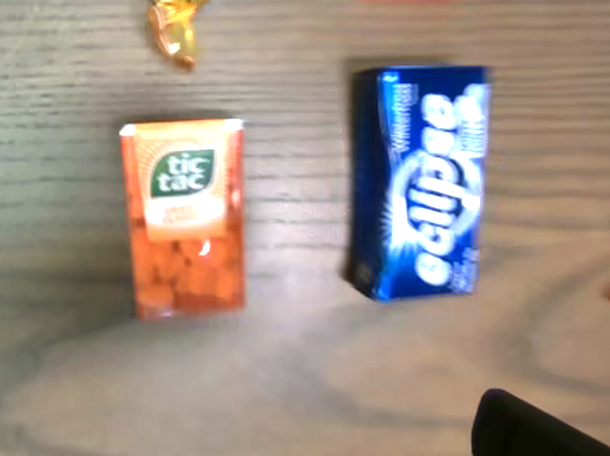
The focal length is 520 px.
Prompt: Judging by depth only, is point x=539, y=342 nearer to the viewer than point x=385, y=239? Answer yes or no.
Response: No.

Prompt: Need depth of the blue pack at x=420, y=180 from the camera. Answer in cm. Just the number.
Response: 17.7

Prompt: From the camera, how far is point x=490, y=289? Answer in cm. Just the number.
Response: 22.4

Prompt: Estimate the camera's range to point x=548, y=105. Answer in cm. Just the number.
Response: 21.7

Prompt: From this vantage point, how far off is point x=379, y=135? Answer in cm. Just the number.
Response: 17.4

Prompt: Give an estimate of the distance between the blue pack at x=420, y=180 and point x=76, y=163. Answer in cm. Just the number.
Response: 11.2

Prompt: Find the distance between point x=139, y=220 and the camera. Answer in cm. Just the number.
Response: 15.9

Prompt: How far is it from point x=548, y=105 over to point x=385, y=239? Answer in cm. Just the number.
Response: 9.1

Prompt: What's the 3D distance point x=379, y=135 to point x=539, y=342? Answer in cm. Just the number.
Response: 12.4

